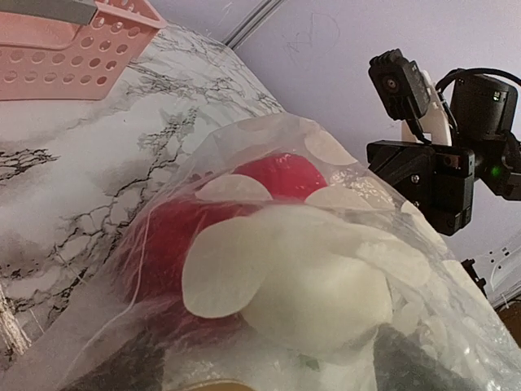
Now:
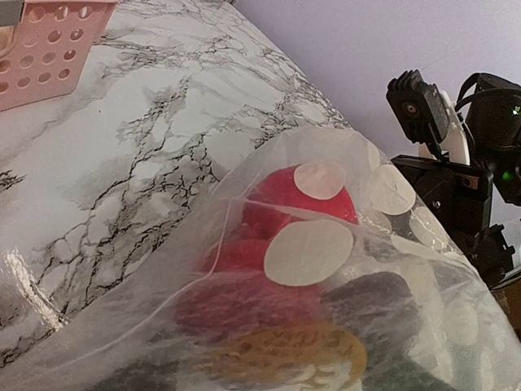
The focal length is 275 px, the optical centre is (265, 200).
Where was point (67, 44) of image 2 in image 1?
[112, 55]
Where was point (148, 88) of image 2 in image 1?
[164, 110]
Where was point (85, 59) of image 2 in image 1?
[120, 72]
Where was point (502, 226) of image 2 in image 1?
[473, 261]
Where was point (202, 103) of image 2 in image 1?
[207, 131]
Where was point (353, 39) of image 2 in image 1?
[341, 90]
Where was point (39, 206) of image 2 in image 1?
[69, 184]
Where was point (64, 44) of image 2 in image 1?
[110, 54]
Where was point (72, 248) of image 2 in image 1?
[95, 224]
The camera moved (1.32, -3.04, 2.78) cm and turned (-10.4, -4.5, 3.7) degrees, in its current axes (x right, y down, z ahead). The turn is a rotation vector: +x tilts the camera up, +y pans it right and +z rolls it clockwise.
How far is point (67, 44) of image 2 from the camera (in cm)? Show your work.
In image 1: (112, 55)
Lens distortion: too large to triangulate
Estimated depth ≈ 11.4 cm
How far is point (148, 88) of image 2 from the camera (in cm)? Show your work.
In image 1: (164, 110)
Lens distortion: too large to triangulate
Estimated depth ≈ 21.3 cm
